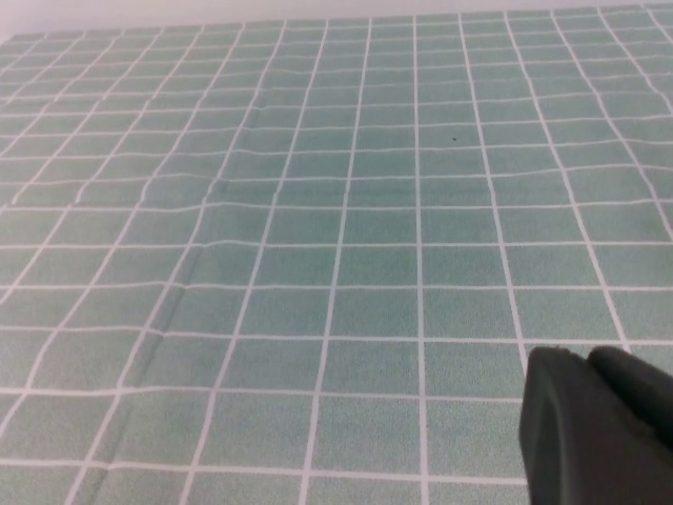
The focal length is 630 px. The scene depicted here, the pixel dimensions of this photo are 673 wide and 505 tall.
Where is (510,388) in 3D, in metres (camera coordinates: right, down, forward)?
(0.073, 0.053, 0.263)

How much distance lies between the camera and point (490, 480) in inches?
9.12

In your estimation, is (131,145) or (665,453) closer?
(665,453)

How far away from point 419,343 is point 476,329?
1.10 inches

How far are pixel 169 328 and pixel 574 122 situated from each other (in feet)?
0.985

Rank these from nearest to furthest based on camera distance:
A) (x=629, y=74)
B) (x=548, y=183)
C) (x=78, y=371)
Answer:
1. (x=78, y=371)
2. (x=548, y=183)
3. (x=629, y=74)

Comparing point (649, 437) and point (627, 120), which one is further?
point (627, 120)

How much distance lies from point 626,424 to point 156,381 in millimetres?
241

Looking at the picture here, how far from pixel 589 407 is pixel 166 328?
0.849ft

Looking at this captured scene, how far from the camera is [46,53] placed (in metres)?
0.676

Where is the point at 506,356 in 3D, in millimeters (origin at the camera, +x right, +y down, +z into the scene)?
(76, 41, 278)

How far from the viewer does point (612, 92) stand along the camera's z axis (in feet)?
1.514

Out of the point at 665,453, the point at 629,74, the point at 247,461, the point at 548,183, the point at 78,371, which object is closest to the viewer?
the point at 665,453

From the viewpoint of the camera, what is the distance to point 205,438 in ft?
0.858

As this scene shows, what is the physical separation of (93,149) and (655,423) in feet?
1.551

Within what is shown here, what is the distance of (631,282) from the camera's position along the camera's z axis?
1.006 feet

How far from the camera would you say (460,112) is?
0.468 meters

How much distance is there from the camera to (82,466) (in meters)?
0.258

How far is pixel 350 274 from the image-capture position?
33.5 centimetres

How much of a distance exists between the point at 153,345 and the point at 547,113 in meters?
0.313

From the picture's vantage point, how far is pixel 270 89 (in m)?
0.542

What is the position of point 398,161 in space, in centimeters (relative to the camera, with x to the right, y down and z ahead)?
(4.4, -6.7, 42.3)
